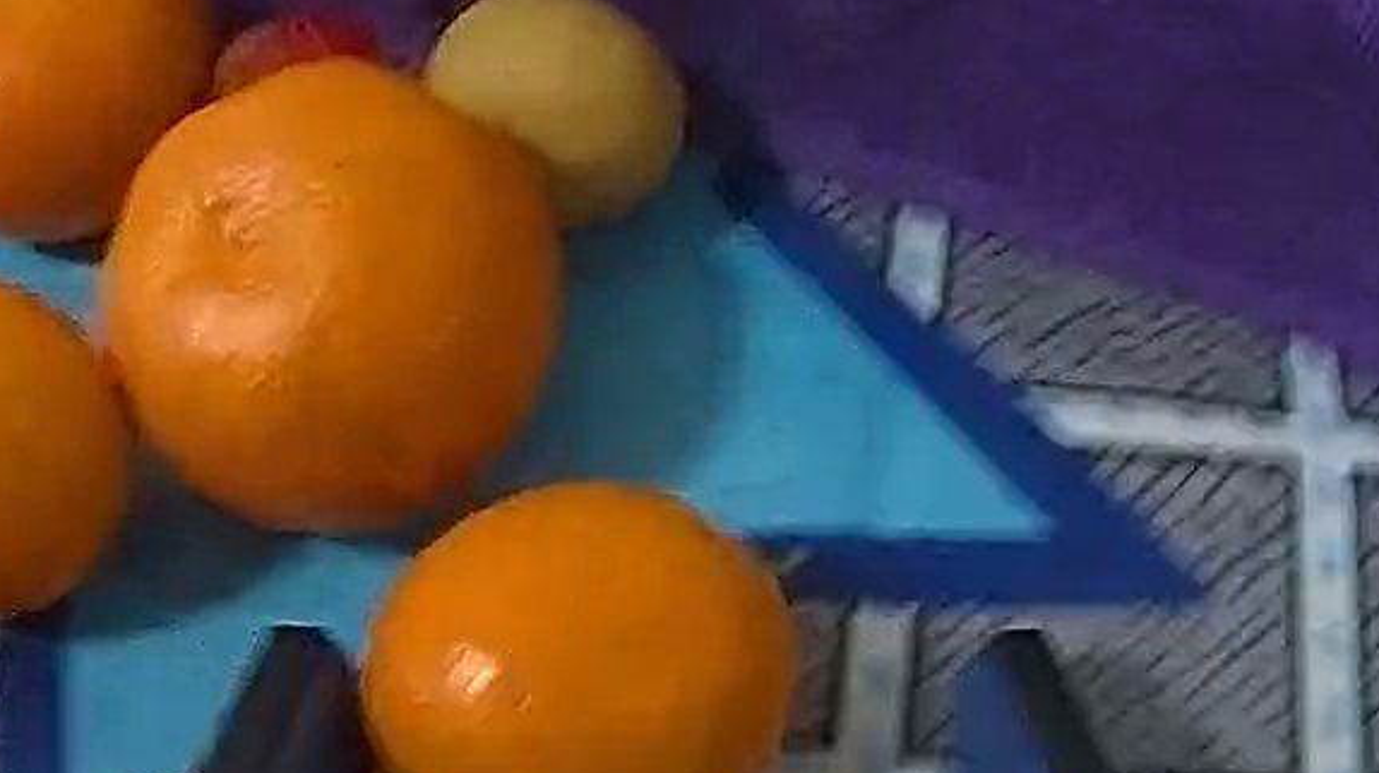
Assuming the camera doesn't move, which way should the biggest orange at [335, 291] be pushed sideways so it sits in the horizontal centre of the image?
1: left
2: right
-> 2
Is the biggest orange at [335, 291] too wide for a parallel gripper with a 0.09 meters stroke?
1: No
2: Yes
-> 1
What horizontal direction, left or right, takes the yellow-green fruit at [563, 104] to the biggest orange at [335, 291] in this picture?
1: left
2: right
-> 1
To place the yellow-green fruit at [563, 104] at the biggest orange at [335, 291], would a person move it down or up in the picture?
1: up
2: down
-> 2
